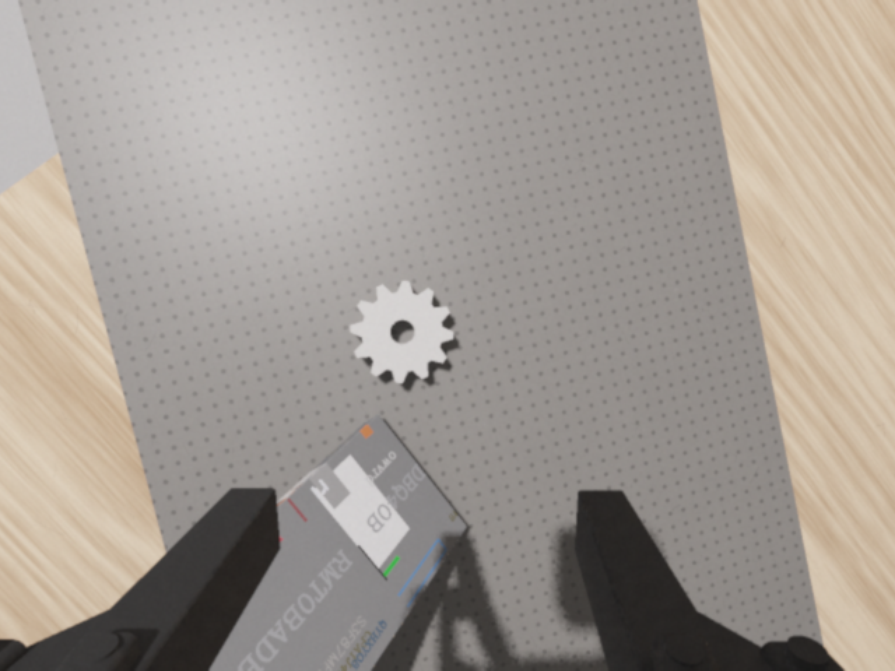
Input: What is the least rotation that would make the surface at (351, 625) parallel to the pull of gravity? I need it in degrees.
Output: Approx. 44°.
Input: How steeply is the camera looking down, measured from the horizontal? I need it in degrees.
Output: Approx. 86°.
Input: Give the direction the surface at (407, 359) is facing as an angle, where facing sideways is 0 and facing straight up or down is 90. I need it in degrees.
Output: Approx. 90°.
